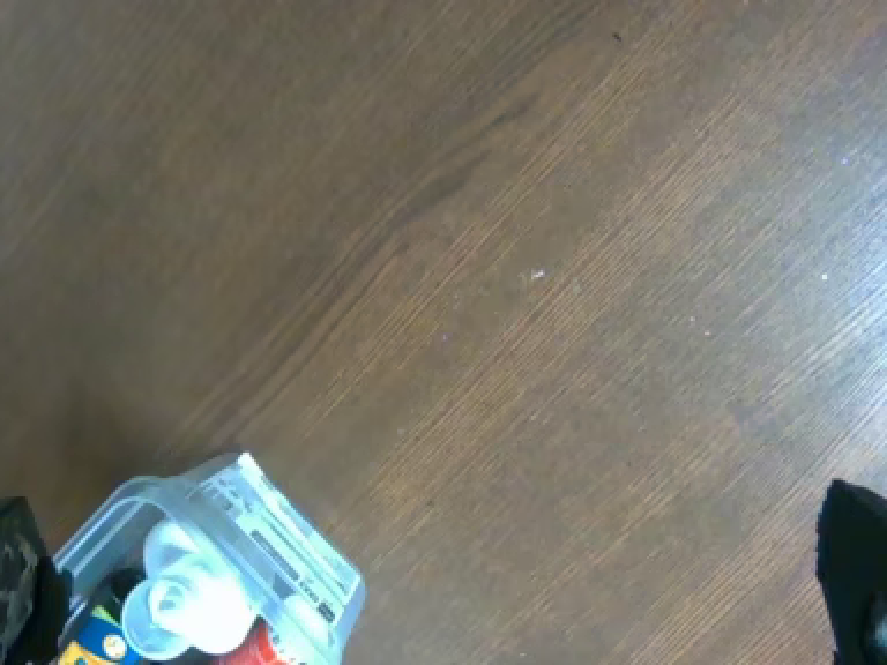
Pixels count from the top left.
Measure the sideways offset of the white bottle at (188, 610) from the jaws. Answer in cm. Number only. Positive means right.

-10.0

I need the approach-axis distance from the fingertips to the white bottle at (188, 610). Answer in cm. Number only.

17.8

